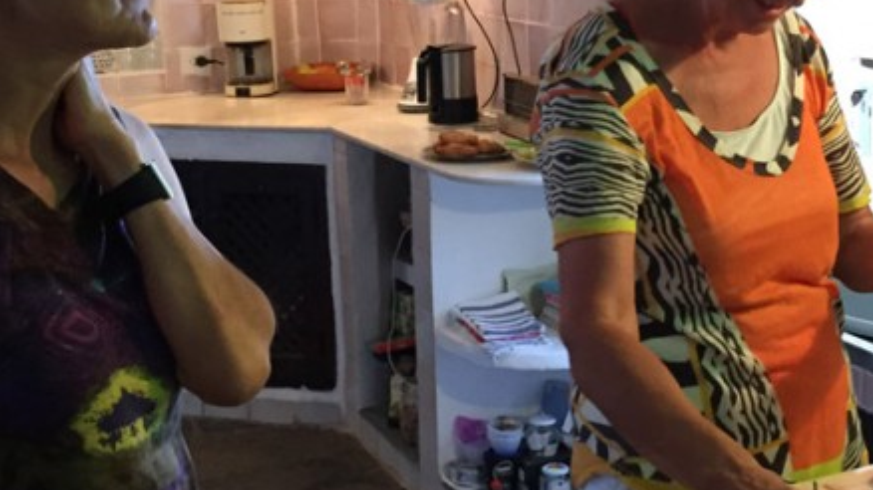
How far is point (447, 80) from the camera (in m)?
3.953
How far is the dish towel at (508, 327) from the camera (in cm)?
337.7
